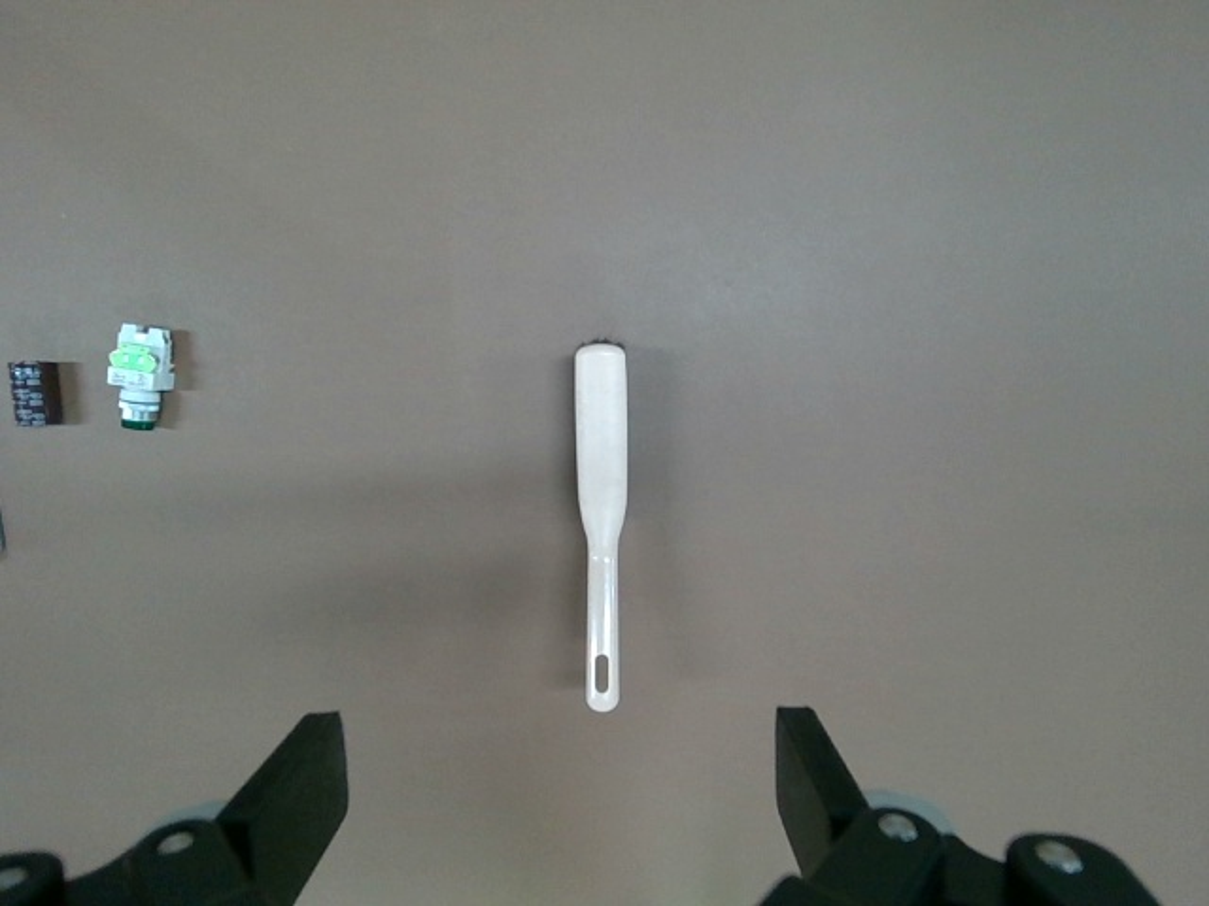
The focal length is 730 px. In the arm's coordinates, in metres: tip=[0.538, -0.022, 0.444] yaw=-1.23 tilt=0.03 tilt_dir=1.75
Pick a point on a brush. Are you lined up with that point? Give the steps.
Brush: pixel (601, 538)
Spot straight below the gripper: (604, 474)
Error right in the image ≈ -0.003 m
Error up in the image ≈ -0.052 m
Image right, in the arm's axes = (cos(yaw), sin(yaw)) = (cos(-1.23), sin(-1.23)) = (0.334, -0.942)
Image up, in the arm's axes = (-sin(yaw), cos(yaw)) = (0.942, 0.334)
Move = error right × image right + error up × image up = -0.003 × (0.334, -0.942) + (-0.052) × (0.942, 0.334) = (-0.050, -0.015) m
New position = tip + move = (0.538, -0.022) + (-0.050, -0.015) = (0.488, -0.037) m
Distance to move = √((-0.050)² + (-0.015)²) = 0.052 m
Lined up (within 0.02 m)? 0.052 ≥ 0.02, so no
